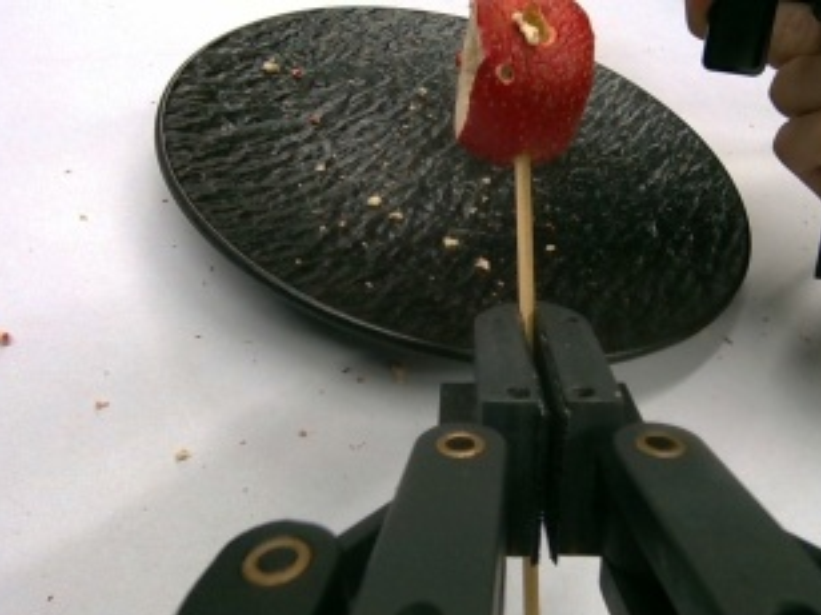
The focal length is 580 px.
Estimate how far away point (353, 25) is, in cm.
25.3
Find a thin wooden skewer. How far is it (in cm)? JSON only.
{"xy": [523, 166], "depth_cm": 10.2}
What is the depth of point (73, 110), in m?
0.20
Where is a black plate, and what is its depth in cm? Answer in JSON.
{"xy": [291, 142], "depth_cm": 19.9}
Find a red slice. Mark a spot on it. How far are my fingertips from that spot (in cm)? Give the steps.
Where the fingertips would meet: at (519, 352), depth ≈ 11.2 cm
Red slice: at (526, 59), depth ≈ 9.0 cm
Ahead = object depth - fingertip depth = 9.0 - 11.2 = -2.2 cm
Right of the fingertips ≈ -0.1 cm
Down from the fingertips ≈ -4.7 cm
Straight-line distance = √(ahead² + right² + down²) = √((-2.2)² + (-0.1)² + (-4.7)²) = 5.2 cm
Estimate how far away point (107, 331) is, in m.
0.15
